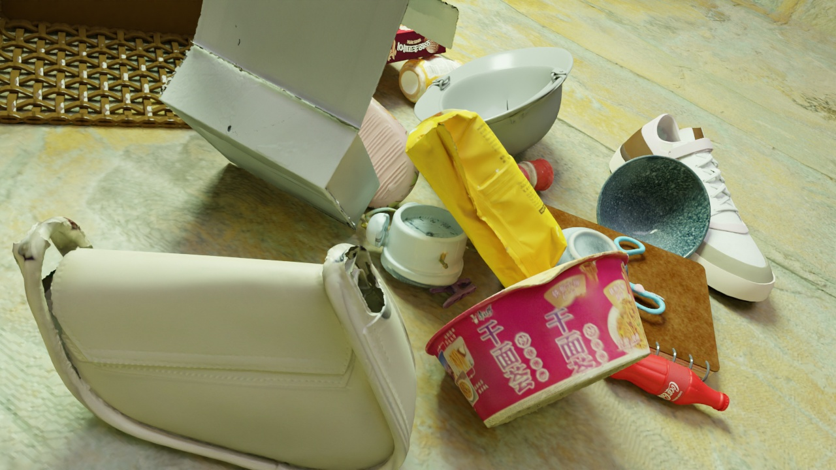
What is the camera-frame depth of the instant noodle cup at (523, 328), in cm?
47.2
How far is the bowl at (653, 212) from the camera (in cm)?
74.1
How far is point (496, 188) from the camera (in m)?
0.523
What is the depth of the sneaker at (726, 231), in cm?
77.5
